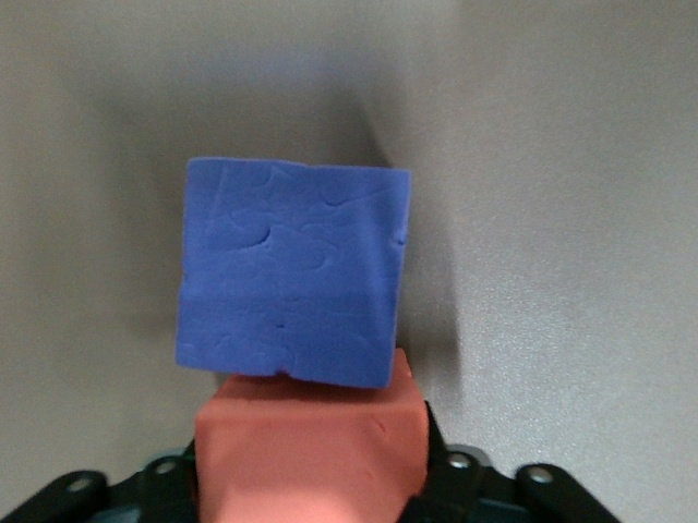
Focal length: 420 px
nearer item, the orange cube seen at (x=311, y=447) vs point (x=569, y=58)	orange cube seen at (x=311, y=447)
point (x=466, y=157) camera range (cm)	16.2
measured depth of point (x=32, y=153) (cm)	18.1
